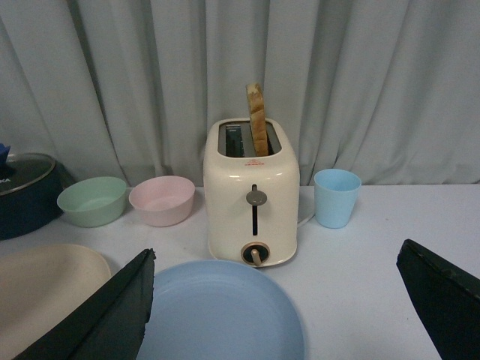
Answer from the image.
Stitching this image onto the right end of a panorama, would the cream-beige plate at (47, 281) sit nearer the stitch line than the far edge?
Yes.
Relative to the light blue cup at (328, 202), is the camera's pointing error a rightward one?
No.
